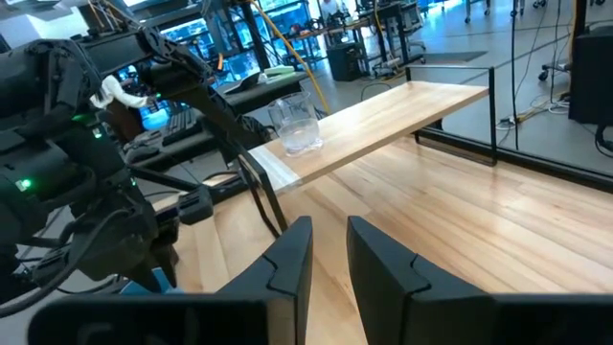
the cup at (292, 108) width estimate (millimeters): 65
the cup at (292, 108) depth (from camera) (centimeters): 48
